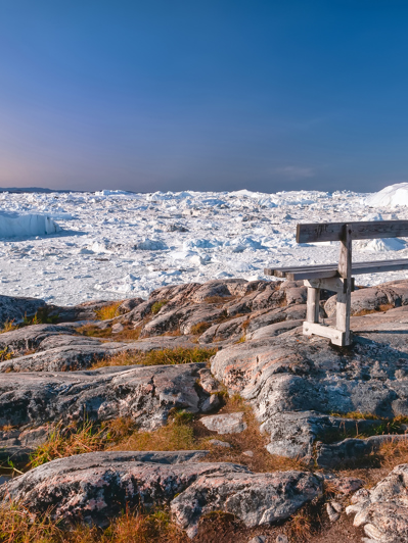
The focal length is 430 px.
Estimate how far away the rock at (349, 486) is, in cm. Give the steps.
Edge pixels: (334, 486), (363, 481)
Physical size: about 20.4 cm
Size in the image = sqrt((363 - 334)^2 + (486 - 481)^2) = 29 px
Distance = focal length * physical size / size in the image = 430 * 20.4 / 29 = 302.5 cm
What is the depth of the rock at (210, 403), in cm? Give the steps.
Edge pixels: (200, 408), (219, 400)
Physical size: about 21.2 cm
Size in the image = sqrt((219 - 200)^2 + (408 - 400)^2) = 21 px
Distance = focal length * physical size / size in the image = 430 * 21.2 / 21 = 434.1 cm
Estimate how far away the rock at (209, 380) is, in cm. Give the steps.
Edge pixels: (199, 369), (215, 392)
Physical size: about 30.4 cm
Size in the image = sqrt((215 - 199)^2 + (392 - 369)^2) = 28 px
Distance = focal length * physical size / size in the image = 430 * 30.4 / 28 = 466.9 cm
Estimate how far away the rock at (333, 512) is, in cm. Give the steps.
Edge pixels: (327, 502), (335, 521)
Physical size: about 13.1 cm
Size in the image = sqrt((335 - 327)^2 + (521 - 502)^2) = 21 px
Distance = focal length * physical size / size in the image = 430 * 13.1 / 21 = 268.2 cm
